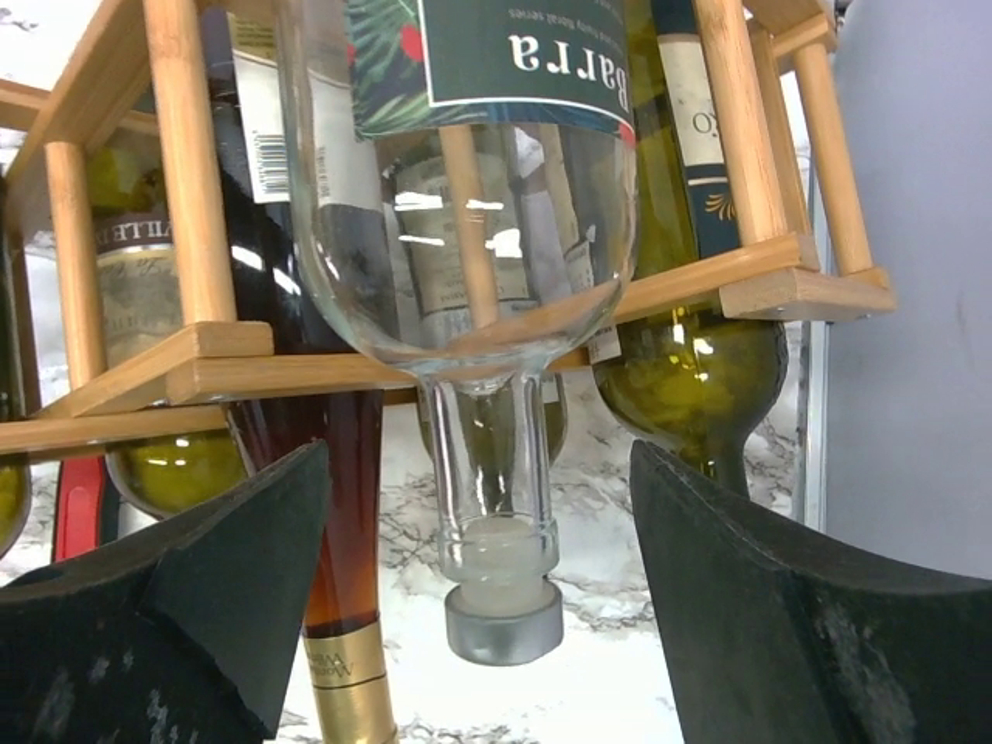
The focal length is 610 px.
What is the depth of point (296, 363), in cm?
16.2
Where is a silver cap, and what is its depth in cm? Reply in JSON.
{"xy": [484, 639], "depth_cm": 15.6}
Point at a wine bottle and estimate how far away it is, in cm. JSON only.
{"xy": [687, 375], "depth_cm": 22.1}
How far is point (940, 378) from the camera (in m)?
0.334
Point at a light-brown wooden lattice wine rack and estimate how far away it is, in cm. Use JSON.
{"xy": [219, 360], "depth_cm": 14.7}
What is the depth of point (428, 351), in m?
0.148
